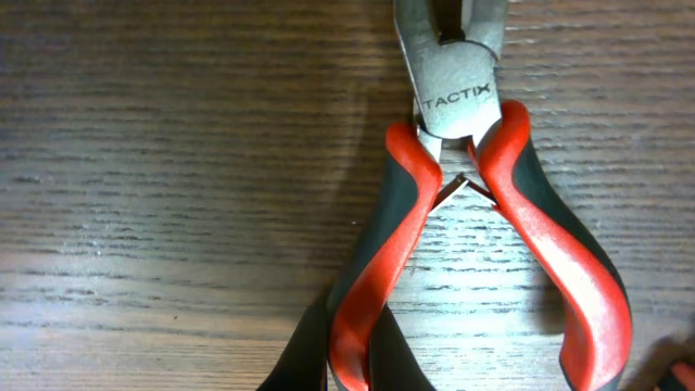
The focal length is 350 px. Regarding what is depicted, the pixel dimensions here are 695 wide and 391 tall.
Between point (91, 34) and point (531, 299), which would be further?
point (531, 299)

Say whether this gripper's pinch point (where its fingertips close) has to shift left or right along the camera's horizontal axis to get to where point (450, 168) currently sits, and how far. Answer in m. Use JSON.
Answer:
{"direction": "right", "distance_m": 0.023}

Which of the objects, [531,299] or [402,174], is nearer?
[402,174]

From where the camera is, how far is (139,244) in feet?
0.28

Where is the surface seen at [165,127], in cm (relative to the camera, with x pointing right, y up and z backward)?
(-3.6, 1.4, -7.1)

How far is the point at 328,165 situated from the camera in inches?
2.97

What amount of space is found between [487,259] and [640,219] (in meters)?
0.04

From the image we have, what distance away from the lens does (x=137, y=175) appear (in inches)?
3.01

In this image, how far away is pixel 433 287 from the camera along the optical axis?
0.09 meters

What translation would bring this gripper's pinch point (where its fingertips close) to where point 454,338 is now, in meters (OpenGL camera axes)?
(0.033, -0.007, -0.008)

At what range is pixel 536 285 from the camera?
92 millimetres

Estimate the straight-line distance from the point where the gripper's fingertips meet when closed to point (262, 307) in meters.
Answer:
0.02

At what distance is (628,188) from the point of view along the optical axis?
7.8cm

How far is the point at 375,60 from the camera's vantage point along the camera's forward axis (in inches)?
2.55

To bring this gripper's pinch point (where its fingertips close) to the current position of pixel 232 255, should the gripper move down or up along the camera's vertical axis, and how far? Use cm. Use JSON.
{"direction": "up", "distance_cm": 2.0}

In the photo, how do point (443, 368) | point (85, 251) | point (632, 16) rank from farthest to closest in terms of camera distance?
1. point (443, 368)
2. point (85, 251)
3. point (632, 16)

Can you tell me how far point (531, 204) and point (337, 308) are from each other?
0.05 meters

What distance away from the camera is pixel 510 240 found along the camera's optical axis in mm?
85

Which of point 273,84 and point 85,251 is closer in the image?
point 273,84

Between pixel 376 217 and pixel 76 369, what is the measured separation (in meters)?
0.11

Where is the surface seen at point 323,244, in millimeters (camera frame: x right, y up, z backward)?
(-5, -12, -86)

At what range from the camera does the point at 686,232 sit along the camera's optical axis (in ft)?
0.28

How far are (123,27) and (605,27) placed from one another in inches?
3.36

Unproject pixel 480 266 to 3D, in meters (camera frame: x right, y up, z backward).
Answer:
(0.035, -0.018, -0.089)

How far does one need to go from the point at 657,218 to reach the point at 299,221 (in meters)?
0.08

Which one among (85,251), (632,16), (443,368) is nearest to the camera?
(632,16)

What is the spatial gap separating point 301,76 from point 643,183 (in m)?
0.08
